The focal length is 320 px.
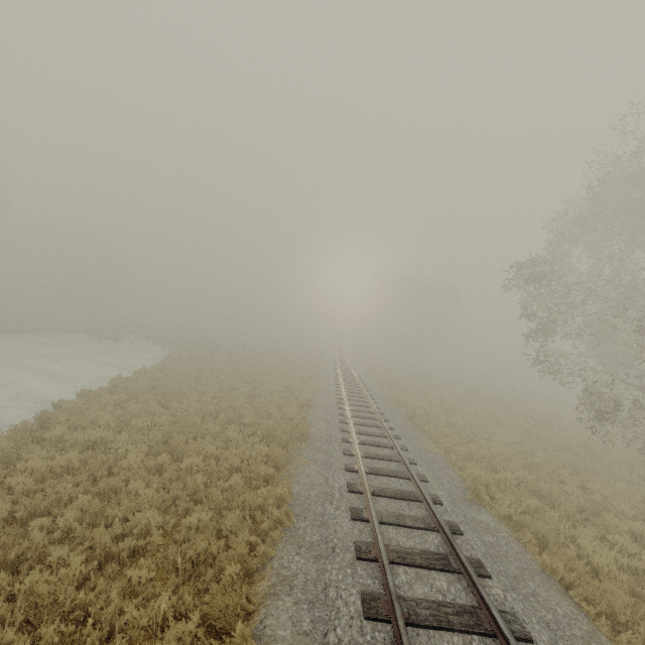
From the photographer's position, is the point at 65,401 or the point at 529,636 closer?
the point at 529,636

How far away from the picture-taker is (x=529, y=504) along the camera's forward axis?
31.1 feet

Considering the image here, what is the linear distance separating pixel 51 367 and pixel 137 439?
58.4 feet

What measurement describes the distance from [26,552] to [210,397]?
1166cm

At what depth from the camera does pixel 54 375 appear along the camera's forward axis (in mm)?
20500

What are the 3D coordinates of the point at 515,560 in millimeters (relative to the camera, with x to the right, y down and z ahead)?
(4056, 5009, 6777)

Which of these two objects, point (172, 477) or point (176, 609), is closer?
point (176, 609)

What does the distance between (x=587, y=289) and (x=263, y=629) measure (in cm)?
2193

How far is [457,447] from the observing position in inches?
541

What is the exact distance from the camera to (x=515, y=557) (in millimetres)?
6875

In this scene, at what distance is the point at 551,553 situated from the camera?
7.34 m

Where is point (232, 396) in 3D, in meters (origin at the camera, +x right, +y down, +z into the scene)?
(-5.17, 4.24, 18.47)

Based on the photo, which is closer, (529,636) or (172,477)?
(529,636)

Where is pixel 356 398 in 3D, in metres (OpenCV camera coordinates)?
(2.12, 4.78, 20.27)

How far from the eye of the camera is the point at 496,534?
7648 mm

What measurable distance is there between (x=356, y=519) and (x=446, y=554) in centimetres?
190

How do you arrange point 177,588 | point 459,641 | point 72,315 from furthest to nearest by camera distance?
point 72,315 > point 177,588 > point 459,641

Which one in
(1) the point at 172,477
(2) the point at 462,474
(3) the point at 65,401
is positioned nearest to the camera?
(1) the point at 172,477

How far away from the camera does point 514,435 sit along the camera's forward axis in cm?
1734
